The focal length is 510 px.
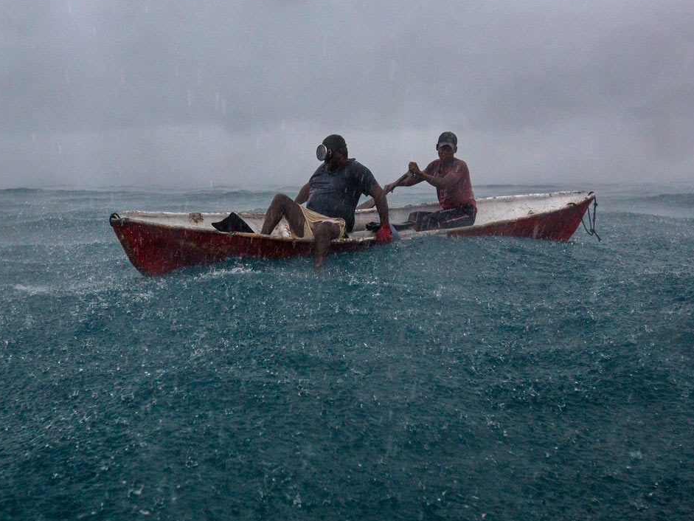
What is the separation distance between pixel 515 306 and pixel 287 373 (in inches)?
131

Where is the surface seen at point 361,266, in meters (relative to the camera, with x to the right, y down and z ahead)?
(0.21, 0.09, 7.81)

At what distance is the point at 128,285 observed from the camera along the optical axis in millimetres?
7156

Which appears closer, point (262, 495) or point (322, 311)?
point (262, 495)

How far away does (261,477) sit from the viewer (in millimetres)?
2803

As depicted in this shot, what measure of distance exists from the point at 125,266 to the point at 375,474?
7580 mm

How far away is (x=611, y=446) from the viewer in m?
3.26

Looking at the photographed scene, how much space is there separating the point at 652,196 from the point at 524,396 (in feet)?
126

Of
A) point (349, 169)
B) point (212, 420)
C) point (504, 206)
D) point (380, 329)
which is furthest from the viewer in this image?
point (504, 206)

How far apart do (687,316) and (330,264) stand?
452cm

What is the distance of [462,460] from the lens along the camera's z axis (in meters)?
3.06

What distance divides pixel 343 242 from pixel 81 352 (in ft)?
13.9

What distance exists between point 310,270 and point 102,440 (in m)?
4.49

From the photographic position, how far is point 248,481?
2762 millimetres

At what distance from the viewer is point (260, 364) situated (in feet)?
14.1

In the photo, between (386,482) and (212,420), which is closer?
(386,482)

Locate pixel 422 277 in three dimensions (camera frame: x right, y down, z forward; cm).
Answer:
(109, 25, 745)

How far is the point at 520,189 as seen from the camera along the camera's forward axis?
5488cm

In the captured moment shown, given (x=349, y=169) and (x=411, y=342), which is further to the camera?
(x=349, y=169)

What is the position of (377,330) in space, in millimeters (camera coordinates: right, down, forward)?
(305, 720, 5260)

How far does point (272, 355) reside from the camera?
177 inches

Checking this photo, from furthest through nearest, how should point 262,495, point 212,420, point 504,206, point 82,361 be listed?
point 504,206
point 82,361
point 212,420
point 262,495

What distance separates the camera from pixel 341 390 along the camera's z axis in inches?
152
